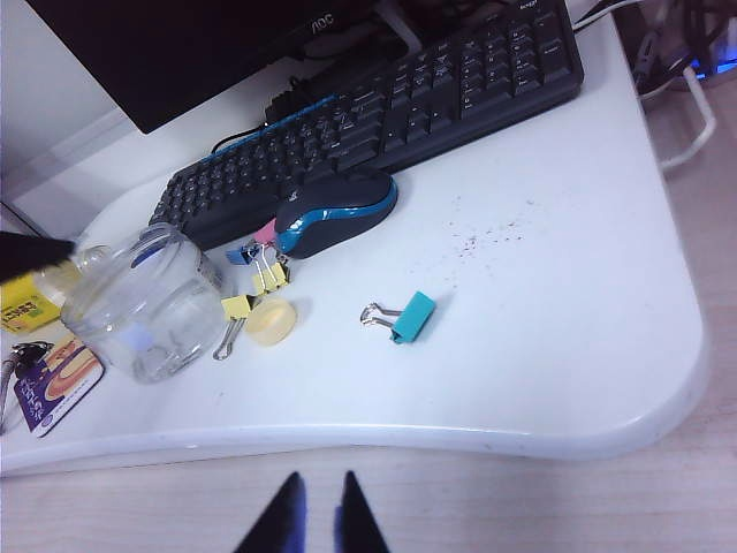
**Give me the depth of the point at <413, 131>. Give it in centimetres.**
39

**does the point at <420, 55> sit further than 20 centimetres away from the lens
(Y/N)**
Y

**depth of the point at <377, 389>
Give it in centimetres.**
26

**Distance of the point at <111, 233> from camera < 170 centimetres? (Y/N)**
Y

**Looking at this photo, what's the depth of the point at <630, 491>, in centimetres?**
22

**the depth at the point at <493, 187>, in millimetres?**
324

